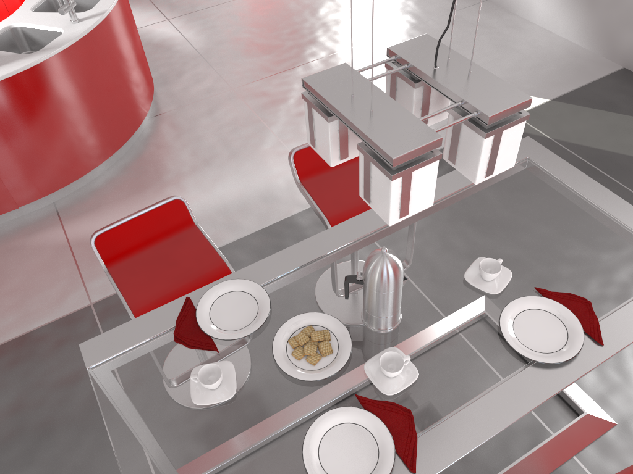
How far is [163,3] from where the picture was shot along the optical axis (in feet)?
18.0

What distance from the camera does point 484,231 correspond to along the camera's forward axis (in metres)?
1.74

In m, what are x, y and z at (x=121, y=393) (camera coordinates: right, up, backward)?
(-0.51, -0.41, -1.42)

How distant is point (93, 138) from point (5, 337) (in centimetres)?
133

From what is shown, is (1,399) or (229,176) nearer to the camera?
(1,399)

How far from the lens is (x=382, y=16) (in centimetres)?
500

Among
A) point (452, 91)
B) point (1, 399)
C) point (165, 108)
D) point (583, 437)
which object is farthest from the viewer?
point (165, 108)

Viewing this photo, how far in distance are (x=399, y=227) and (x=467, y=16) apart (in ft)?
12.5

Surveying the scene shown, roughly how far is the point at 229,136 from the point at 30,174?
129cm

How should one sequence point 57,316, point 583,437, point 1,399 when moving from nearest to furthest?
point 583,437 → point 1,399 → point 57,316

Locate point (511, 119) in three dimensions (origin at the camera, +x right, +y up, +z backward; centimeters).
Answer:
(35, 21, -98)

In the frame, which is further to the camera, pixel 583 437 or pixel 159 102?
pixel 159 102

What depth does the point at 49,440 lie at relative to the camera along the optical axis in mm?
2397

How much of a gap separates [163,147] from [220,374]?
273cm

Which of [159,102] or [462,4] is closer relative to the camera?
[159,102]

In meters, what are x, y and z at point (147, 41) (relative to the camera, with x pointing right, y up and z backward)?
(-1.52, 1.76, -4.93)

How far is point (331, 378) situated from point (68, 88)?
260 cm

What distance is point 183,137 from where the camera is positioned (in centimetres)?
389

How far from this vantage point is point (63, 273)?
3.07m

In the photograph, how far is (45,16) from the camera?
3.33 meters

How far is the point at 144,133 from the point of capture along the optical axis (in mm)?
3950

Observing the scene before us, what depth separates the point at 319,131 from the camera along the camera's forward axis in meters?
1.08

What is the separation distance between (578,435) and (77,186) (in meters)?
3.14
